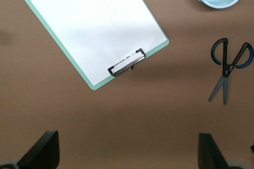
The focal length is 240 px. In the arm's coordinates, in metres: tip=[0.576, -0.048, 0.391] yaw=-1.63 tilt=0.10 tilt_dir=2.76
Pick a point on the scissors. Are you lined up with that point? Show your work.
Scissors: pixel (227, 70)
Spot straight below the gripper: (145, 42)
Error right in the image ~ 0.191 m
Error up in the image ~ -0.069 m
Image right, in the arm's axes = (cos(yaw), sin(yaw)) = (cos(-1.63), sin(-1.63)) = (-0.059, -0.998)
Image up, in the arm's axes = (-sin(yaw), cos(yaw)) = (0.998, -0.059)
Move = error right * image right + error up * image up = 0.191 * (-0.059, -0.998) + (-0.069) * (0.998, -0.059) = (-0.080, -0.187) m
New position = tip + move = (0.576, -0.048) + (-0.080, -0.187) = (0.496, -0.235) m
Distance to move = sqrt((-0.080)**2 + (-0.187)**2) = 0.203 m
Lined up (within 0.02 m)? 0.203 >= 0.02, so no
